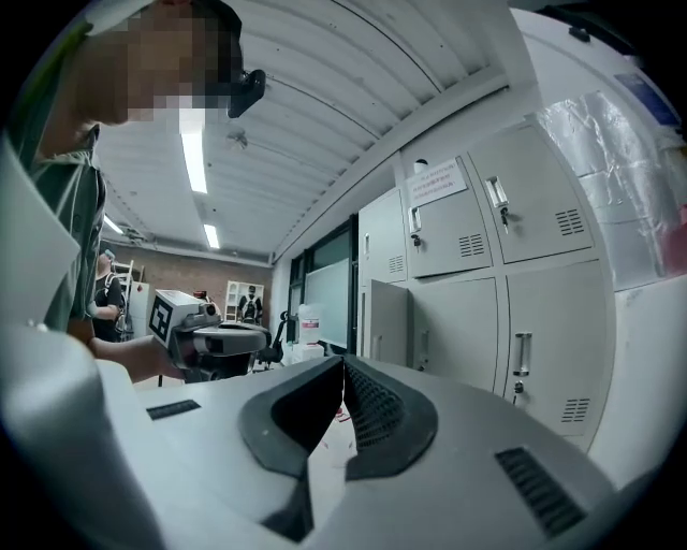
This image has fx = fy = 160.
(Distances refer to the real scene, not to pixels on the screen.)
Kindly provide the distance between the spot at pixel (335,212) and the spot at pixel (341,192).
13.5 inches
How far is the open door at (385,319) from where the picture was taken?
17.0 inches
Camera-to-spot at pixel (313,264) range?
132.6 inches
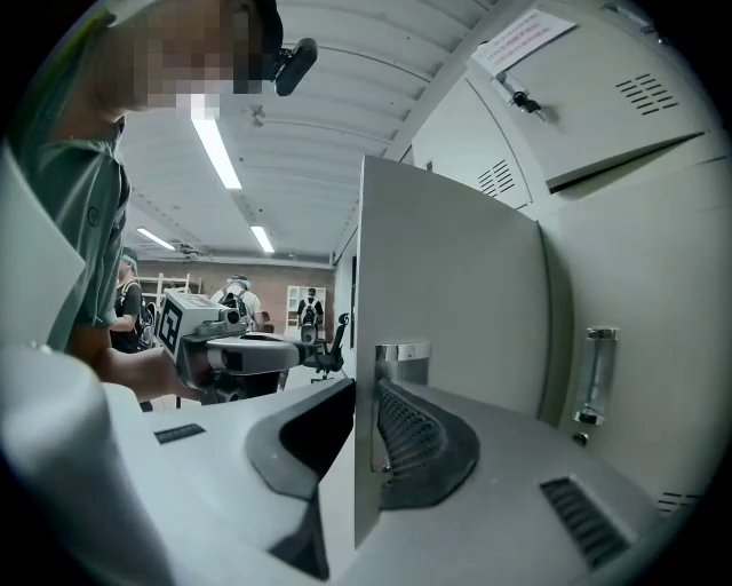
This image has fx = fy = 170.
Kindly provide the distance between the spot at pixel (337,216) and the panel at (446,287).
120.7 inches
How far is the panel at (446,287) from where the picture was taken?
4.6 inches
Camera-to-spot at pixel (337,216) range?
110.8 inches
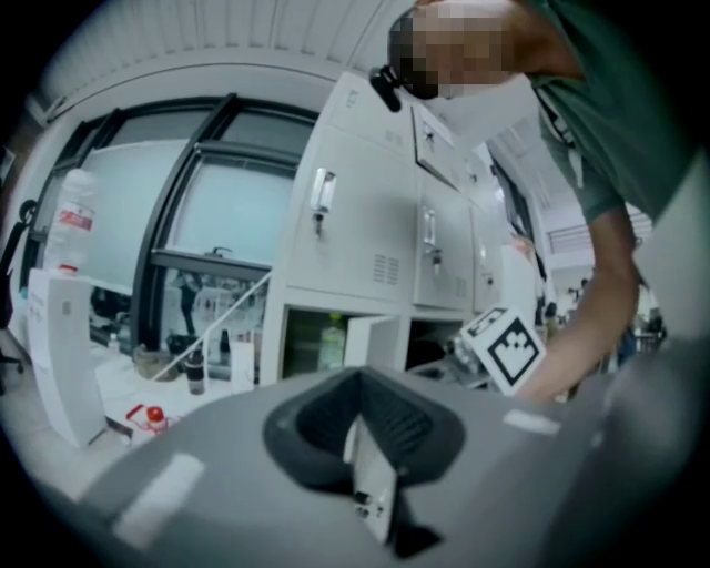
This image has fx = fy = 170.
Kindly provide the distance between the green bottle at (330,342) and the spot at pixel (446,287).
14.1 inches
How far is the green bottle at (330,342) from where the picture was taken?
16.8 inches
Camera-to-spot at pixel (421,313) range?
16.0 inches
